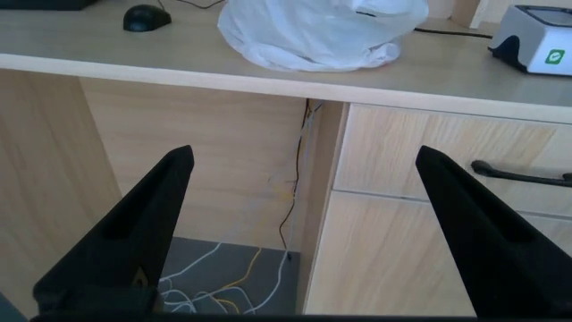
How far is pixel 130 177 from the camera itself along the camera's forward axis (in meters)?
1.097

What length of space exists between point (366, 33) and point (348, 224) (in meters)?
0.270

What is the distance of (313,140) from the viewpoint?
33.69 inches

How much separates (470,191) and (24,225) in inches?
39.81

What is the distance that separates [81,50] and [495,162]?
0.540 meters

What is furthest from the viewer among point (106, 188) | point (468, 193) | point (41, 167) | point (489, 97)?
point (106, 188)

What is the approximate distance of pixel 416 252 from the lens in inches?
18.70

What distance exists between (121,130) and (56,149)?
190 mm

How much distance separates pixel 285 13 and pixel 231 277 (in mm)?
1019

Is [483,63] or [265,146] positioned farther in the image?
[265,146]

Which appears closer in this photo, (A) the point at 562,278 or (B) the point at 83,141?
(A) the point at 562,278

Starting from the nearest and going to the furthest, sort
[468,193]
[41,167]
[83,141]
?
1. [468,193]
2. [41,167]
3. [83,141]

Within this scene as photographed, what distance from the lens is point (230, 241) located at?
1238 millimetres

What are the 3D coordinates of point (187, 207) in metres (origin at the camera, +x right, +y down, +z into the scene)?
(-0.374, 0.164, 1.153)

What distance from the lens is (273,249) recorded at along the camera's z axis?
1.190 metres

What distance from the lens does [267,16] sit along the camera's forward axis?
318 millimetres

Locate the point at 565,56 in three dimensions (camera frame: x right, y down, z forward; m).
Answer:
(0.356, -0.138, 0.361)

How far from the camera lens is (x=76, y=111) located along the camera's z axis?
872 millimetres

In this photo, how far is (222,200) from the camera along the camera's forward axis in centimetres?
109.3

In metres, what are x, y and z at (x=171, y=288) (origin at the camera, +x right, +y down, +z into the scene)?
(-0.412, 0.454, 1.085)

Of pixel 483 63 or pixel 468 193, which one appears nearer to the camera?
pixel 468 193

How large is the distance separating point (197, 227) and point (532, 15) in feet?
3.851

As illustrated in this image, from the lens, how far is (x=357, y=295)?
0.566 m
